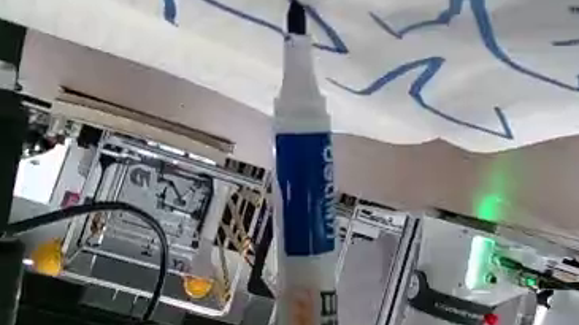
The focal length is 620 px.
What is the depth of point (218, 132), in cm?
70.3
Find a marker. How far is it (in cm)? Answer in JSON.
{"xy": [305, 167], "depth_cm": 12.7}
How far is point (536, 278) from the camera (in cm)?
85.6
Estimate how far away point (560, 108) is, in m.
0.155
